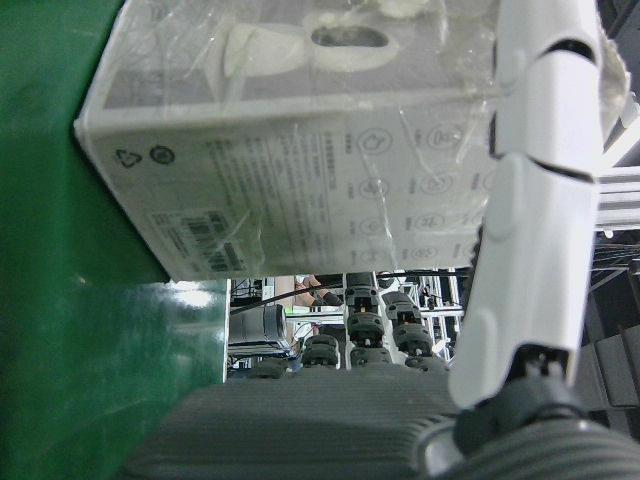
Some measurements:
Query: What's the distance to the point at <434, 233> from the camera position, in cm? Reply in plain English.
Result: The point at <434, 233> lies at roughly 15.3 cm from the camera.
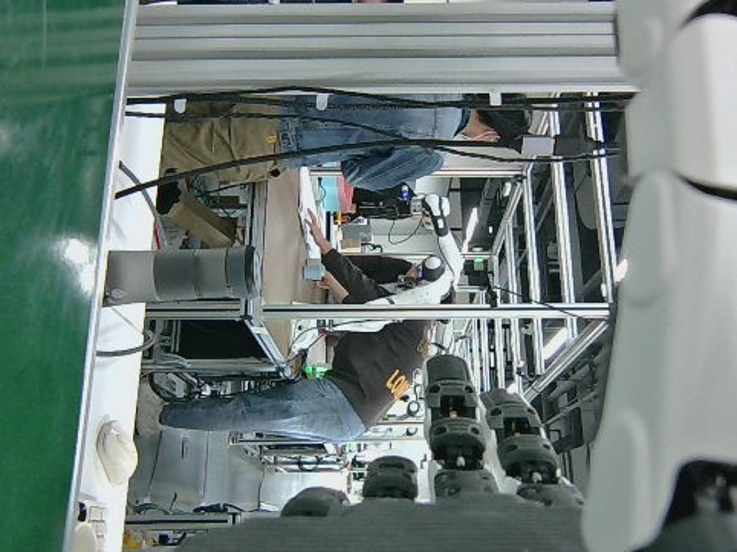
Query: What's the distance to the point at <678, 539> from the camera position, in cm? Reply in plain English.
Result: The point at <678, 539> lies at roughly 6.9 cm from the camera.
